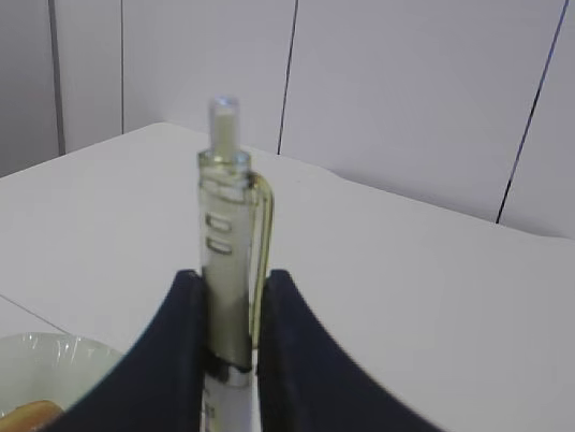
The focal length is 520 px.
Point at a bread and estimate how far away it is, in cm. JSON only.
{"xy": [11, 430], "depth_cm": 35.8}
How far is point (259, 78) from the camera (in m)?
1.01
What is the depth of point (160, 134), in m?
1.11
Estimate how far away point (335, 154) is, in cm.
98.1
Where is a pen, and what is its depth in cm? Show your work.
Pixel: (235, 197)
Opposite edges: (202, 275), (265, 273)
Span in the image = sqrt((265 - 202)^2 + (275 - 273)^2) = 63 px
True span: about 1.3 cm
Distance = focal length * true span / span in the image = 520 * 1.3 / 63 = 10.7 cm
